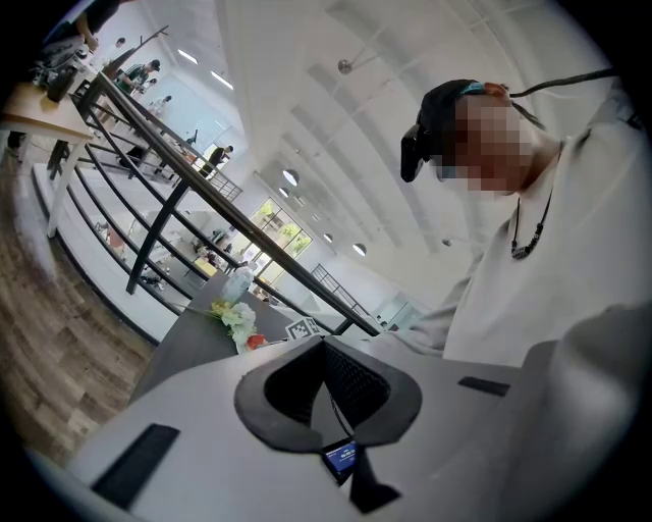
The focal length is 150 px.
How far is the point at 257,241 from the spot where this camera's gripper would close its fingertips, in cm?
75.7

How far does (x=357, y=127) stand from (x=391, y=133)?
2.535ft

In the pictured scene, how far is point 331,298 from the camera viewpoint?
40.60 inches

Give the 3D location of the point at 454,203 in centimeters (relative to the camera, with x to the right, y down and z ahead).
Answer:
(253.8, -111.7, 236.8)

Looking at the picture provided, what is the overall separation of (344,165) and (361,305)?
15.031ft

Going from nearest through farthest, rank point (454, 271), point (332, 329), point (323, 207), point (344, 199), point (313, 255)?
point (332, 329) → point (454, 271) → point (344, 199) → point (323, 207) → point (313, 255)

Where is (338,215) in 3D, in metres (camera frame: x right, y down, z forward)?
(0.671, -2.027, 6.723)

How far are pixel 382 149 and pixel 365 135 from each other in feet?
1.547

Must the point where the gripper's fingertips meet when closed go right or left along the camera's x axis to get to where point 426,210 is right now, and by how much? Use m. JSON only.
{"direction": "right", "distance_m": 2.414}

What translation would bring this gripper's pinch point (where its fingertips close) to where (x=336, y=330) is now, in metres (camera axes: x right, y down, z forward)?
(0.095, 0.497, 1.045)

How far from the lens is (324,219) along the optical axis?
23.963 ft

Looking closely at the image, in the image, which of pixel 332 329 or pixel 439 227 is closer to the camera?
pixel 332 329

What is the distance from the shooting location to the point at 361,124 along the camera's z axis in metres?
2.526

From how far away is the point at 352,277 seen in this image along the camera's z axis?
6525mm

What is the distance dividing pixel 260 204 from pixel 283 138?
327.5cm

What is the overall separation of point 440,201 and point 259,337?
12.272 feet

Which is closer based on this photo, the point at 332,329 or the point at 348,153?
the point at 332,329

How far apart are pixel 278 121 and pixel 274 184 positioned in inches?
122.10

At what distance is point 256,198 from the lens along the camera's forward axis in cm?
663.4

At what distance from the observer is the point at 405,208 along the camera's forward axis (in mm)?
3626

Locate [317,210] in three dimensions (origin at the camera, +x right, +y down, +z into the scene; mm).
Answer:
(-294, -2354, 7002)

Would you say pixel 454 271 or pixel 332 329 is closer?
pixel 332 329

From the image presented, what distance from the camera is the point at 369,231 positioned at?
20.085 feet

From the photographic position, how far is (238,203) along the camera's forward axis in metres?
6.334

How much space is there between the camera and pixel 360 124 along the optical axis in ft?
8.345

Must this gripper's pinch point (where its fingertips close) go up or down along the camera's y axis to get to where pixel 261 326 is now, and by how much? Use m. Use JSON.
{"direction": "down", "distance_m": 0.220}

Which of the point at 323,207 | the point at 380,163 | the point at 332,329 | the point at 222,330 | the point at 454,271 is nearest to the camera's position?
the point at 222,330
